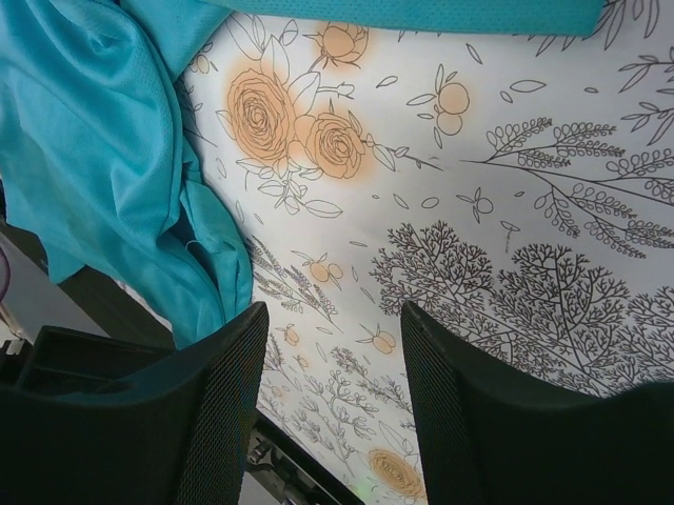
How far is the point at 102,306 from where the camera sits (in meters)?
0.44

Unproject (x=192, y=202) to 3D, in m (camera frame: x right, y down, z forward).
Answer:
(-0.076, -0.029, 0.217)

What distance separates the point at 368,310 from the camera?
0.20 metres

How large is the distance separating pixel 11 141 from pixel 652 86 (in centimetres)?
45.1

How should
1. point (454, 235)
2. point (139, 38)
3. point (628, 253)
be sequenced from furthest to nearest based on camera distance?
1. point (139, 38)
2. point (454, 235)
3. point (628, 253)

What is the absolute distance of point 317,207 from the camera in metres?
0.19

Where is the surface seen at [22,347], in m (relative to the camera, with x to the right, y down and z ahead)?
(-0.183, 0.053, 0.238)

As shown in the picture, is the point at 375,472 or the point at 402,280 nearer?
the point at 402,280

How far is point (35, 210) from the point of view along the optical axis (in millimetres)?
396

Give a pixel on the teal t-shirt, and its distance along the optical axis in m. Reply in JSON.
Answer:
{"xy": [105, 137], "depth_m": 0.217}

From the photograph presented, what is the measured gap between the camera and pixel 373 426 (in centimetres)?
24.5

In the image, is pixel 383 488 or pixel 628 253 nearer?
pixel 628 253

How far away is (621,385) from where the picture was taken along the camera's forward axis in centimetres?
14.2

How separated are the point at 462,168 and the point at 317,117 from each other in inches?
2.43

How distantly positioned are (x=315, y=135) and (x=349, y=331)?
0.334 feet

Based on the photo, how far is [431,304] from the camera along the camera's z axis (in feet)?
0.57

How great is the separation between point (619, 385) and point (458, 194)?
8.7 centimetres

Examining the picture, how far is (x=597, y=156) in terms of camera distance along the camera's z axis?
4.52 inches
